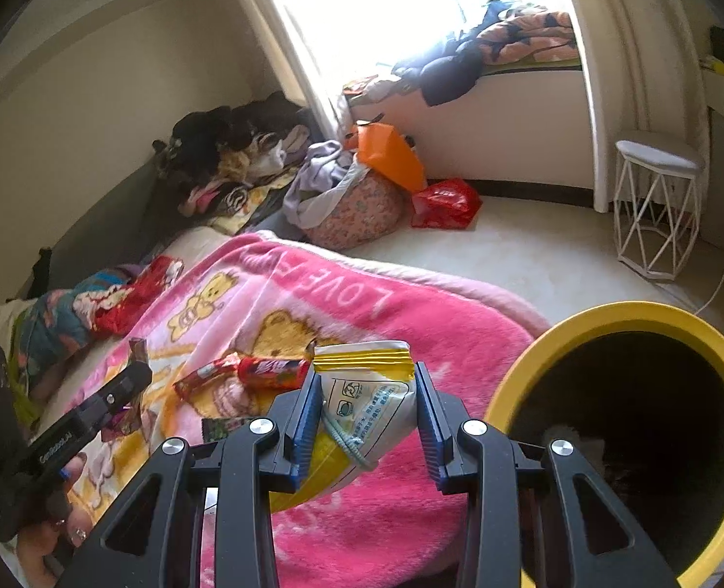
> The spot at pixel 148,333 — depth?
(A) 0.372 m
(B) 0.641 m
B
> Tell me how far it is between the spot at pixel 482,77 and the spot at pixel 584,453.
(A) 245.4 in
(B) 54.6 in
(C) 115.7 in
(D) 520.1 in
B
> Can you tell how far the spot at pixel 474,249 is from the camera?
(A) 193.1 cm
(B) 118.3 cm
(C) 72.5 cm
B
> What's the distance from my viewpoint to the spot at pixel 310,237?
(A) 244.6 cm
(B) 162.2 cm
B
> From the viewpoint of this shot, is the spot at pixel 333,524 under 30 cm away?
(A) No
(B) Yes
B
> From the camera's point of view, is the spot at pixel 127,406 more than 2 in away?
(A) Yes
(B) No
A
